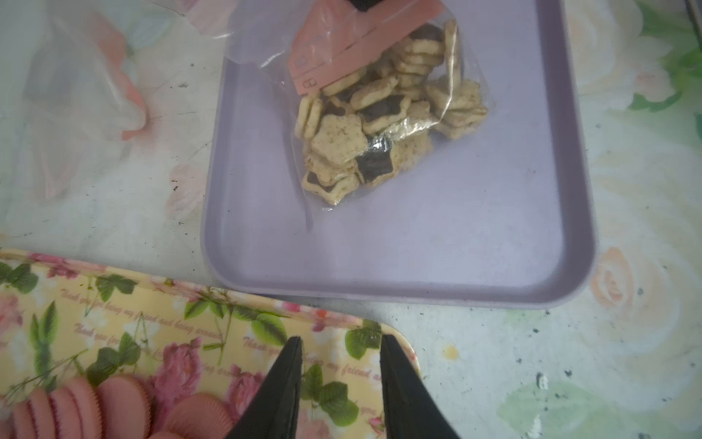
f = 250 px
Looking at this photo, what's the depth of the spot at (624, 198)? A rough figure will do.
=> Roughly 14 centimeters
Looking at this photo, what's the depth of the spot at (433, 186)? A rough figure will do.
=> Roughly 15 centimeters
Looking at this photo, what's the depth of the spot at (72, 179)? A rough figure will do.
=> Roughly 19 centimeters
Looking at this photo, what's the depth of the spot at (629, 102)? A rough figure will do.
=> Roughly 15 centimeters
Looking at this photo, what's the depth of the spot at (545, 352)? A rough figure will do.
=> Roughly 13 centimeters
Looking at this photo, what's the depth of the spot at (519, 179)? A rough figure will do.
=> Roughly 15 centimeters
